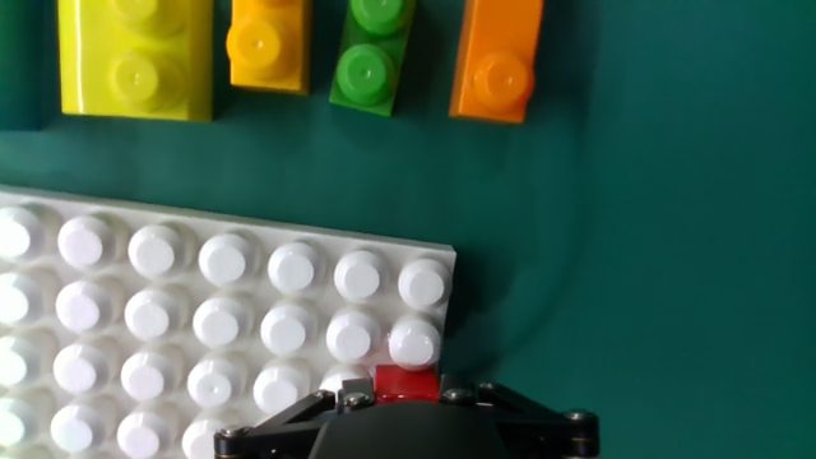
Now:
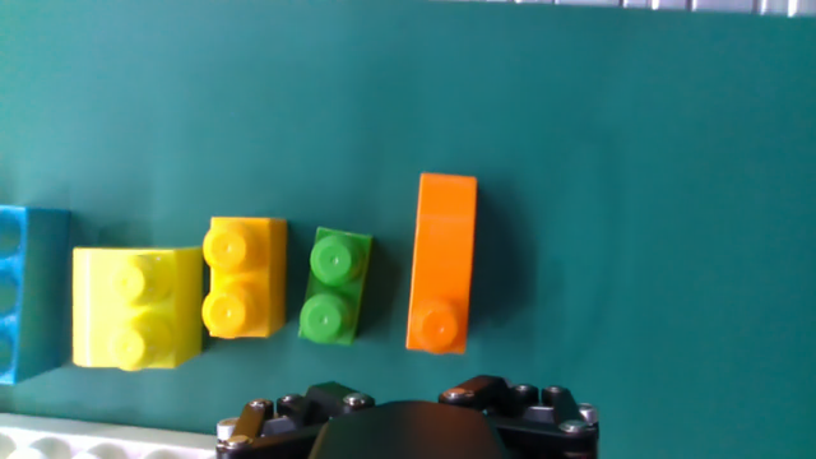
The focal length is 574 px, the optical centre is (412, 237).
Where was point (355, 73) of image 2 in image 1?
out of view
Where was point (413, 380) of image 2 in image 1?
[452, 166]
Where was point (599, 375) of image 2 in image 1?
[651, 169]
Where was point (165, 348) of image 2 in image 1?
[177, 94]
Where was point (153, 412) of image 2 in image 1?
[156, 187]
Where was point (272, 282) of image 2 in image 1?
[303, 26]
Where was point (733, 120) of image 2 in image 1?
out of view
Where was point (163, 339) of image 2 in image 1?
[176, 82]
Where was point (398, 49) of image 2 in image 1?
out of view
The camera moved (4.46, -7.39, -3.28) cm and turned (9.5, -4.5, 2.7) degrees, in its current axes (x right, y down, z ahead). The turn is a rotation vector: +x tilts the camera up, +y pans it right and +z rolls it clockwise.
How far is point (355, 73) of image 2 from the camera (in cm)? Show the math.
Match in image 1: out of view, so can't triangulate
Depth: about 34.0 cm
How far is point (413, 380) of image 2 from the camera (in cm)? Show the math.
Match in image 1: (452, 166)
Lens distortion: small
Without the rotation = (452, 166) rotated by (-9.5, 4.5, -2.7) degrees = (496, 258)
Parallax in y = 258 - 380 = -122 px
Pixels from centre = 258 - 237 = 21 px
Depth = (focal length * move down - pixels from centre * move ahead) / parallax = (574 * (-7.39) - 21 * (-3.28)) / (-122) = (-4241.86 - (-68.88)) / (-122) = -4172.98 / (-122) = 34.2 cm
